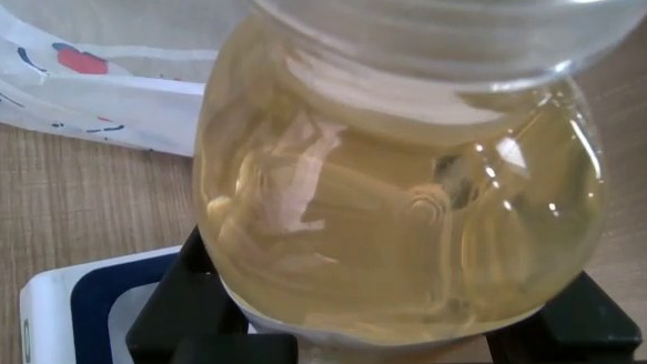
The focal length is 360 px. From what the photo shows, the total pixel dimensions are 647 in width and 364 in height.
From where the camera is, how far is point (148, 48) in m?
0.269

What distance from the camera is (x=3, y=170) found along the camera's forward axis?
7.88 inches

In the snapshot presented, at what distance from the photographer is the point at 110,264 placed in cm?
18.1

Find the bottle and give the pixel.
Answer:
[400,212]

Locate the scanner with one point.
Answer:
(79, 312)

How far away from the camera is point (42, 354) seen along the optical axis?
152 mm

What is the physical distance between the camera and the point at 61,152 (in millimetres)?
219
